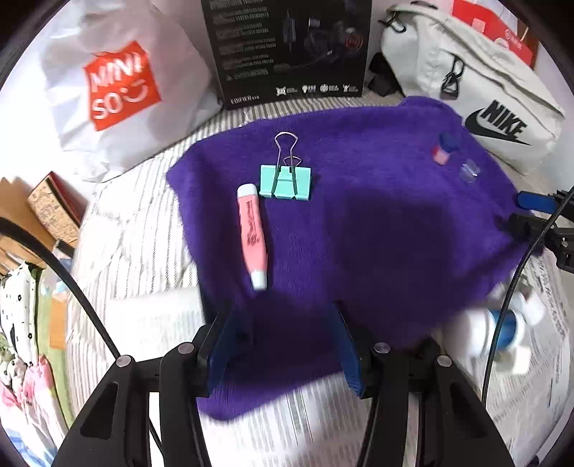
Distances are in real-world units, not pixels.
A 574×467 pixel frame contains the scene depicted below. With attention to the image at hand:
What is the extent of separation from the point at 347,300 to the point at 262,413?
9.6 centimetres

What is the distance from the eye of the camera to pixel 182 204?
0.504ft

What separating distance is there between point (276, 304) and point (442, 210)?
17.2 cm

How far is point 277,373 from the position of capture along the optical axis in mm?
124

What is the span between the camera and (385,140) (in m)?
0.206

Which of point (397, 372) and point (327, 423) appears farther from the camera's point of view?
point (327, 423)

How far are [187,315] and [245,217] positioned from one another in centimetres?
8.6

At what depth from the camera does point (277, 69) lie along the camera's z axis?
8.67 inches

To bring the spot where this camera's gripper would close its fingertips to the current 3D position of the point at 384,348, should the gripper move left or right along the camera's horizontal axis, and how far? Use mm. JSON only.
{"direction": "right", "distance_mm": 40}

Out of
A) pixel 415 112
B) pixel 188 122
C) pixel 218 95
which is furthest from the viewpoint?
pixel 218 95

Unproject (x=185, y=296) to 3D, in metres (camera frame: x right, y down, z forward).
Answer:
(-0.075, 0.036, 0.154)

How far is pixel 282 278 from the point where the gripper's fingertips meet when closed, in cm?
2.6

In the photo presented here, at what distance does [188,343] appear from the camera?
0.077 meters

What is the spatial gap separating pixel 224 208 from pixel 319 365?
13.8cm

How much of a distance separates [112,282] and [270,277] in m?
0.160

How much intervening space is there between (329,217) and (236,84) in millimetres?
227

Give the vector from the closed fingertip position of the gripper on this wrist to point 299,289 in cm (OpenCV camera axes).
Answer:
(1.1, -0.8, 1.6)

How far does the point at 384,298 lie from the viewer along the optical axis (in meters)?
0.138

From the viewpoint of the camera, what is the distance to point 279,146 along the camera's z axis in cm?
19.5

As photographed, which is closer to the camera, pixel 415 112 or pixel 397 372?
pixel 397 372

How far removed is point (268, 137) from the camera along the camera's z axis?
0.190 meters

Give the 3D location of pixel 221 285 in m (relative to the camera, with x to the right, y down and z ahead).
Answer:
(-0.038, 0.022, 0.132)

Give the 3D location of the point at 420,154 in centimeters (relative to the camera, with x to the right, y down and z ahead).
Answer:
(15.5, -10.7, 19.7)

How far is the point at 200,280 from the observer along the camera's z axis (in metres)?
0.123

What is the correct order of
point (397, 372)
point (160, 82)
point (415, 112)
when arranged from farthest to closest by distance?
point (415, 112) > point (160, 82) > point (397, 372)

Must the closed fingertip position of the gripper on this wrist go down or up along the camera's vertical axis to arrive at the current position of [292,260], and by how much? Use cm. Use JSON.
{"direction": "up", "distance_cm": 2.7}

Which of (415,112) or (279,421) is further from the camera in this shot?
(415,112)
